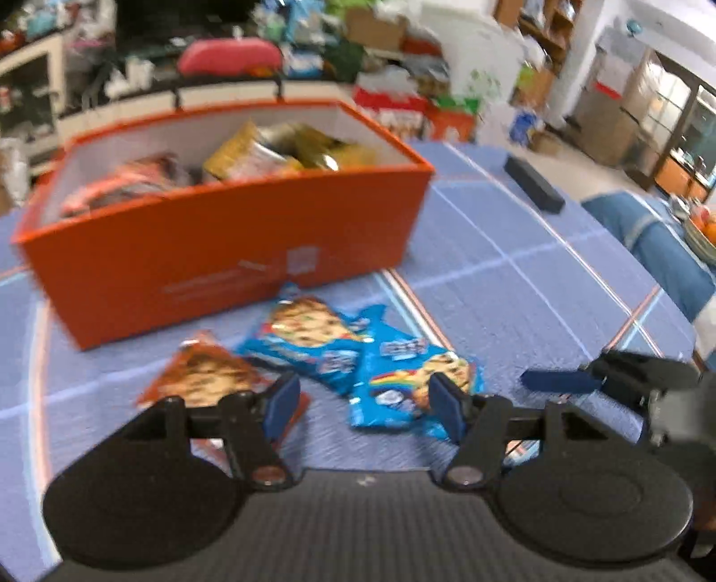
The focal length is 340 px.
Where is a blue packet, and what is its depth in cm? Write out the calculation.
Location: (307, 336)
Endpoints: (265, 319), (361, 356)
Size in pixels = √((361 − 265)² + (356 − 319)²) = 103 px
Actual size ≈ 6.5 cm
Depth = focal length × actual size ÷ size in pixels = 340 × 6.5 ÷ 103 = 21.5 cm
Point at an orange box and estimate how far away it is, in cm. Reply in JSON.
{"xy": [140, 265], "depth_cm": 16.0}
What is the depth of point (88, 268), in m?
0.139
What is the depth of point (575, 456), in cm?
5.5
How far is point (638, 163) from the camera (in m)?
3.350
